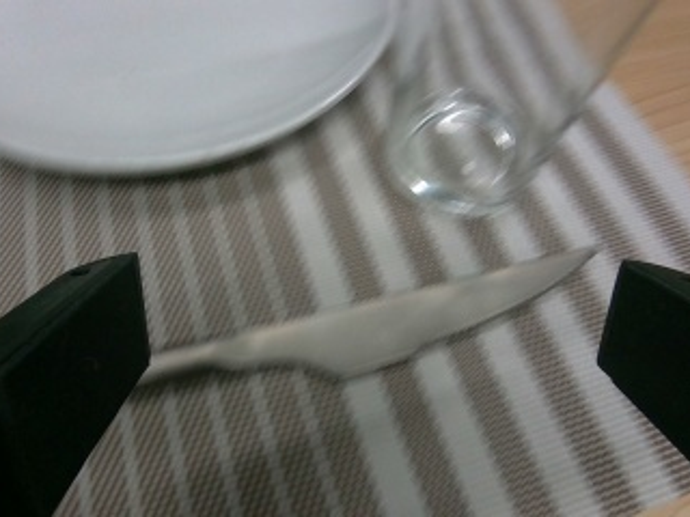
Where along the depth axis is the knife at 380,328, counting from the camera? Maybe 146mm.
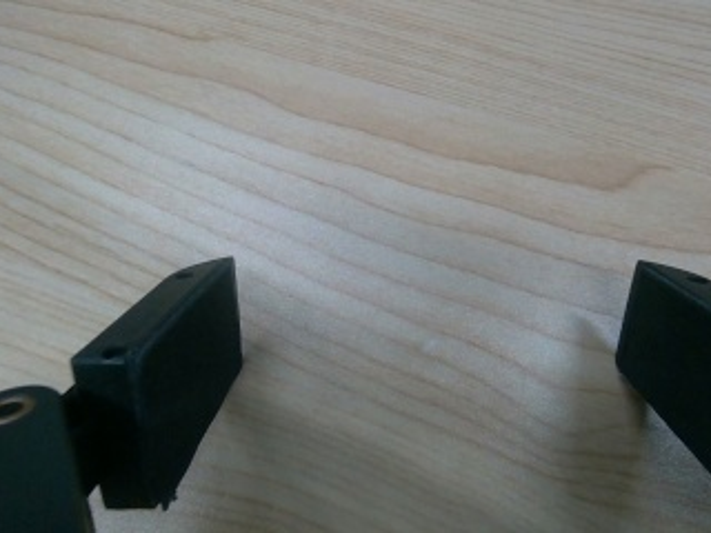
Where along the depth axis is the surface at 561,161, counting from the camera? Maybe 125mm.
